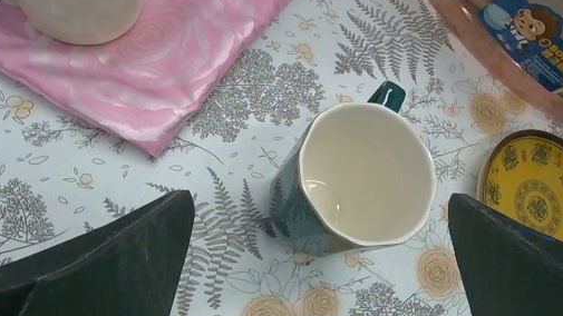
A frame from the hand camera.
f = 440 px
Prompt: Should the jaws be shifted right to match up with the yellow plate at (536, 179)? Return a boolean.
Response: true

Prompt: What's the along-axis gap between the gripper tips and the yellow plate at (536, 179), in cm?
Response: 16.5 centimeters

